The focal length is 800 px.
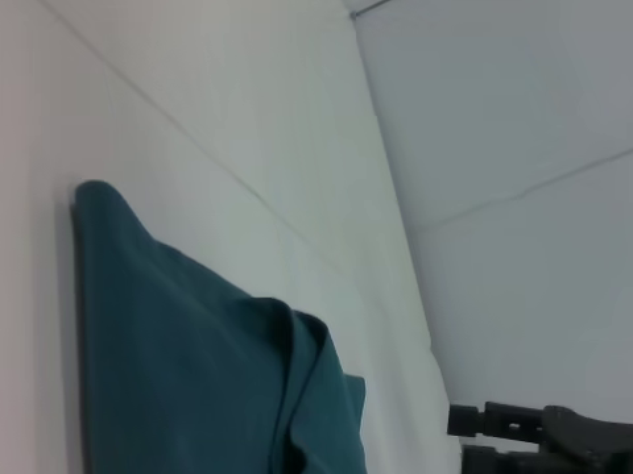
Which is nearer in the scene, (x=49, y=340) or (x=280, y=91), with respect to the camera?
(x=49, y=340)

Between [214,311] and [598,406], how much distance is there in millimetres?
634

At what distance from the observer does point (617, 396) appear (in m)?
0.916

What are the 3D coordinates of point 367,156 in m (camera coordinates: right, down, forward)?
(0.066, -0.105, 1.045)

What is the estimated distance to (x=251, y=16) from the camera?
788 millimetres

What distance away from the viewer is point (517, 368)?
3.214 feet

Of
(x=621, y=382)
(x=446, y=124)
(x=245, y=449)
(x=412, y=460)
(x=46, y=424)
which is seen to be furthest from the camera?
(x=446, y=124)

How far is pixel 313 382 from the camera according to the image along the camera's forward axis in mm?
457

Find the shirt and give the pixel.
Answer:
(186, 408)

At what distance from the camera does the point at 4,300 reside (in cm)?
32.7

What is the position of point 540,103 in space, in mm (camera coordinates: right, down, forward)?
(299, -179, 1075)

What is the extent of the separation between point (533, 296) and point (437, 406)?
19.6 centimetres

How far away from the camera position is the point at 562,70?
1.075m

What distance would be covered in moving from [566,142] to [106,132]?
2.425ft

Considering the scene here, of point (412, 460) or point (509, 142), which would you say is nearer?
point (412, 460)

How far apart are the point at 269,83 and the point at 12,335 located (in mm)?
485

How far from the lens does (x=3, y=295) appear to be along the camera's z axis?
1.075 feet

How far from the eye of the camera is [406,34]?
1201 millimetres
